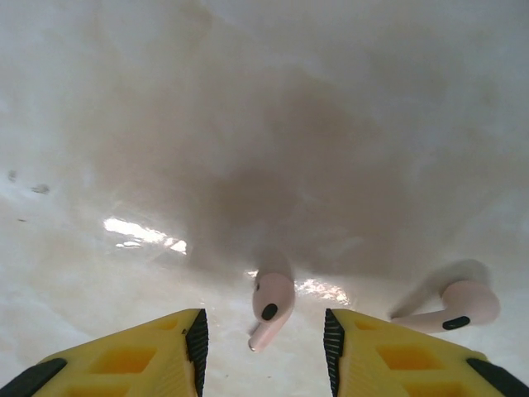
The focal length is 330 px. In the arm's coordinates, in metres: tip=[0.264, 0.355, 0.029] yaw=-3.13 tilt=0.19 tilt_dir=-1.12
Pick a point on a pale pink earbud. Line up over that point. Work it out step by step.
Pale pink earbud: at (274, 294)
Spot straight below the gripper: (269, 305)
Gap right in the picture ≈ 0.002 m
Gap up in the picture ≈ 0.002 m
Picture right, in the arm's axes = (cos(yaw), sin(yaw)) = (cos(-3.13), sin(-3.13)) = (-1.000, -0.012)
Picture up, in the arm's axes = (-sin(yaw), cos(yaw)) = (0.012, -1.000)
Move = gap right × picture right + gap up × picture up = 0.002 × (-1.000, -0.012) + 0.002 × (0.012, -1.000) = (-0.002, -0.002) m
Goal = tip + move = (0.264, 0.355) + (-0.002, -0.002) = (0.262, 0.353) m
Distance to move = √((-0.002)² + (-0.002)²) = 0.003 m
Lined up to begin with (within 0.02 m)? 0.003 < 0.02, so yes
